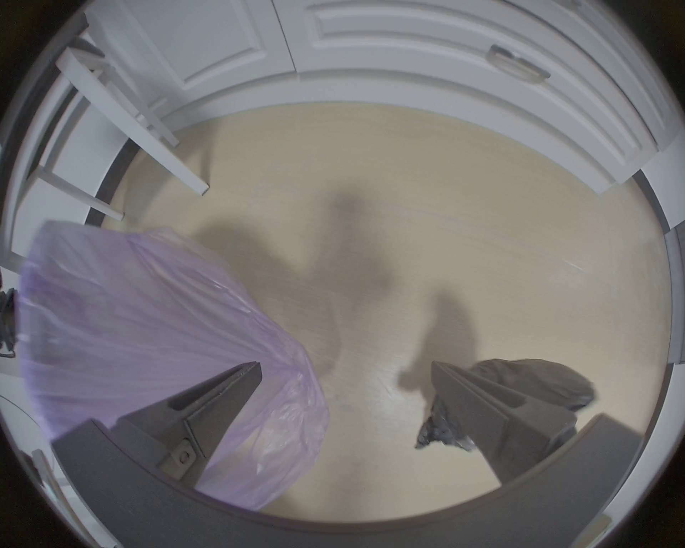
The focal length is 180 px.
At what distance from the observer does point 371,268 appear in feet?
0.777

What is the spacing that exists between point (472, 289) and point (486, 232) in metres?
0.090

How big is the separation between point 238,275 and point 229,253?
0.043 metres

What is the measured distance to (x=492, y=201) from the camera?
0.757 ft

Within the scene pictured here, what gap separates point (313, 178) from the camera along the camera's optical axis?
0.278 meters

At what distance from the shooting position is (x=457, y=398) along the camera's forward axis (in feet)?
0.213

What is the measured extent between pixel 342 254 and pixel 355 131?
245 millimetres

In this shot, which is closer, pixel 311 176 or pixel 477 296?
pixel 477 296

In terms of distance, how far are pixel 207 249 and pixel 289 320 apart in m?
0.203

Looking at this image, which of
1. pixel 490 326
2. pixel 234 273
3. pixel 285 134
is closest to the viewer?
pixel 490 326

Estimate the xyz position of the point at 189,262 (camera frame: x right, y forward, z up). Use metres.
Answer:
(-0.279, 0.279, 0.022)

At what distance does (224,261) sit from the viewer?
270 millimetres

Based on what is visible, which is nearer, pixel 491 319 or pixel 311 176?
pixel 491 319

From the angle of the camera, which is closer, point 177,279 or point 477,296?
point 477,296

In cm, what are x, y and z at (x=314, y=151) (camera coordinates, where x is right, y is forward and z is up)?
(-4.9, 29.2, 21.9)

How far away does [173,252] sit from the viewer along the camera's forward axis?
0.287 metres

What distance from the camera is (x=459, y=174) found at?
0.247 meters

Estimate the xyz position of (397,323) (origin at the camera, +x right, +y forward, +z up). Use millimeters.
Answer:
(68, 219, -60)

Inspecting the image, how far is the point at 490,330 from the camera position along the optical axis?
19.8 centimetres

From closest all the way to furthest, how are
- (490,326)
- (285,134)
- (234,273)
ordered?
(490,326)
(234,273)
(285,134)

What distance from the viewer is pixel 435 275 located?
0.223 metres

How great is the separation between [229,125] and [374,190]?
1.485 ft

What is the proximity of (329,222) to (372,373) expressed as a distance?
0.209 metres
